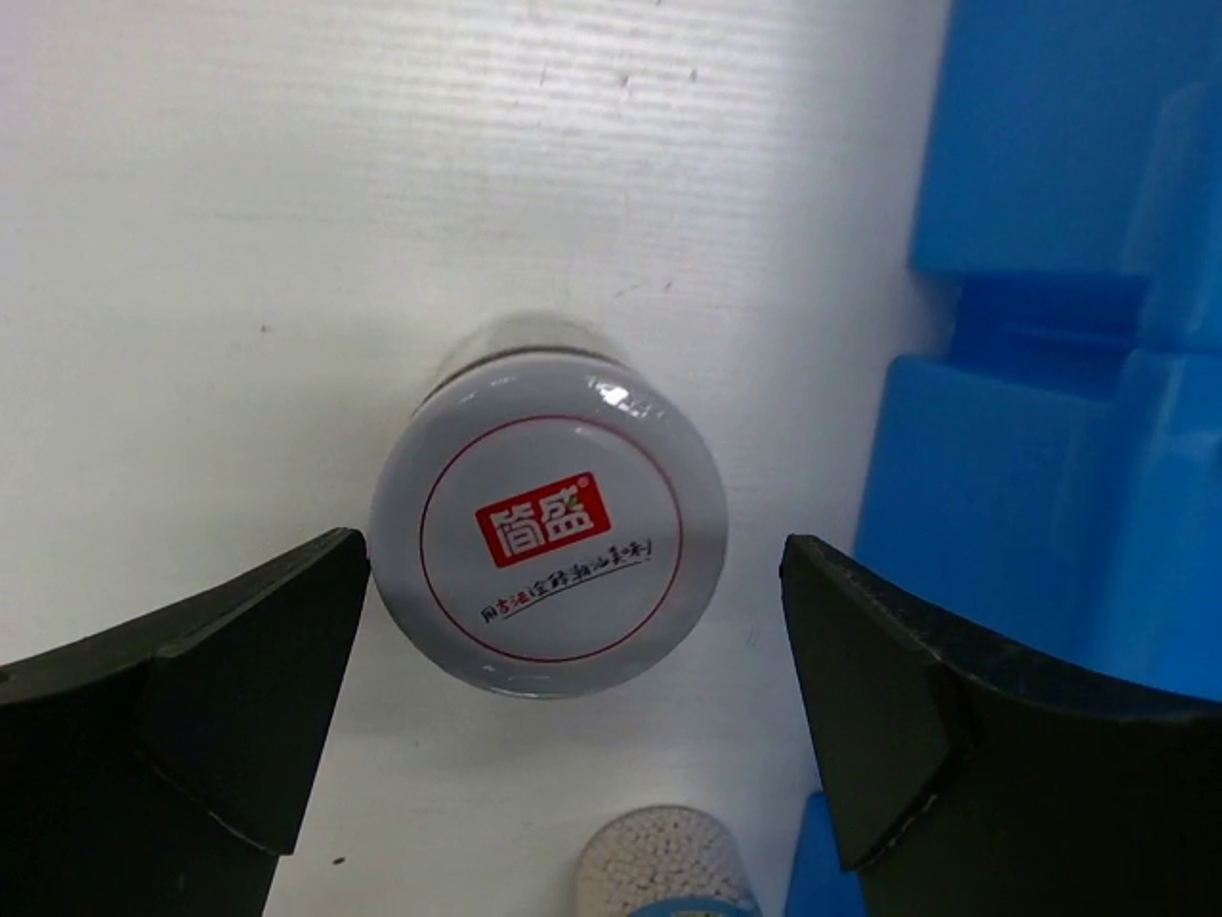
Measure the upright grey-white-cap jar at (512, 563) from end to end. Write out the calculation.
Real span ≈ 6.2 cm
Edges: (432, 658), (659, 392)
Span in pixels = √((659 - 432)² + (658 - 392)²) = 350 px
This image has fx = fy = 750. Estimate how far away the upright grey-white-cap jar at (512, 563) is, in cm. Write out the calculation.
Distance from the camera = focal length · real span / span in pixels = 750 · 6.2 / 350 = 13.3 cm
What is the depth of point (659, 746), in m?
0.25
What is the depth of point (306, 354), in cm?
20.5
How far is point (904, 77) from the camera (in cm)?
20.0
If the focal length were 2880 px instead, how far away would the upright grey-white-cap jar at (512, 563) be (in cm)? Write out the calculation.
Distance from the camera = focal length · real span / span in pixels = 2880 · 6.2 / 350 = 51.0 cm
